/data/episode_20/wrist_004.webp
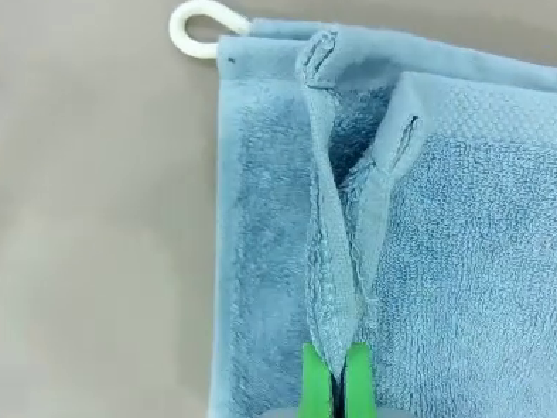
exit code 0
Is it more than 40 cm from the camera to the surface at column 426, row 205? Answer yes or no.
no
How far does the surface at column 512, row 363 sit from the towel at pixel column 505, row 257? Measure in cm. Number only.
5
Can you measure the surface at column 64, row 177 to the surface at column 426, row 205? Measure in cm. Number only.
14
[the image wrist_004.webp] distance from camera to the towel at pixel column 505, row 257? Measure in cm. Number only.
17
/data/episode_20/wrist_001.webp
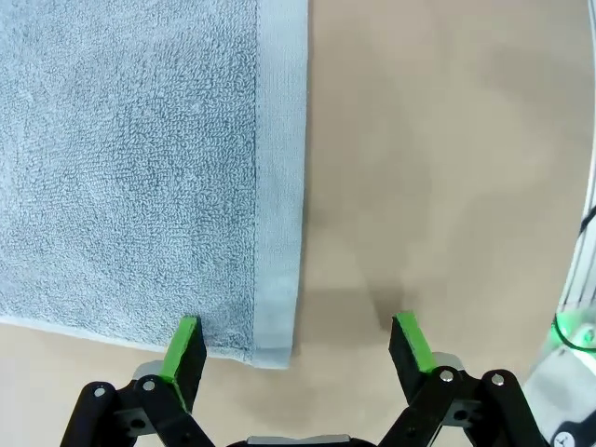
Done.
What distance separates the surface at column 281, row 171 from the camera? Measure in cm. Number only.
12
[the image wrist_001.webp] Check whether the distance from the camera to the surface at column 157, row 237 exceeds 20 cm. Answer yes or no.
no
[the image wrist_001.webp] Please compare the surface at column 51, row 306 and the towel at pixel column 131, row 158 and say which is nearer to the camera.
towel at pixel column 131, row 158
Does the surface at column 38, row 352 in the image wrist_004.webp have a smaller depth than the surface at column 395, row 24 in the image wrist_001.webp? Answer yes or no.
no
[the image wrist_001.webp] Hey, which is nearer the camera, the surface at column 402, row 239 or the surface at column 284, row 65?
surface at column 284, row 65
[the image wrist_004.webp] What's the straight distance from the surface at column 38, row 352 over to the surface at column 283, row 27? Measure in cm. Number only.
18
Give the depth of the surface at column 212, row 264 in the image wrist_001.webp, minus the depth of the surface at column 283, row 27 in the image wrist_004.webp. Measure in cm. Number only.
-4
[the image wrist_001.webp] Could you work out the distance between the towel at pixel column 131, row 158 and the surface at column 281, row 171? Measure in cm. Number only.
6
